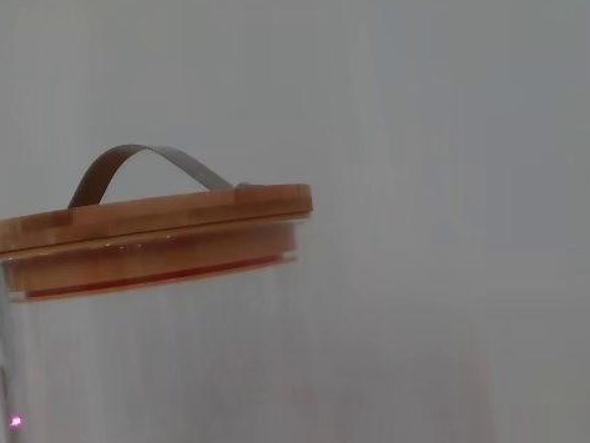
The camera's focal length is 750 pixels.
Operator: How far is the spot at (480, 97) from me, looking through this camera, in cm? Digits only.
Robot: 42.5
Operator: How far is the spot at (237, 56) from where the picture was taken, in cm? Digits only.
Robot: 52.2
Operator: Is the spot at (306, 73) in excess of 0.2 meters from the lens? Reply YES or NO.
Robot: YES
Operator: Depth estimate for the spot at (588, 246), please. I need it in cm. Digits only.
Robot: 40.1
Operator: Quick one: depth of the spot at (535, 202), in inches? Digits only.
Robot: 16.3
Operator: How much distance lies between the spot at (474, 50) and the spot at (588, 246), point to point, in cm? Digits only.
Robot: 12.6
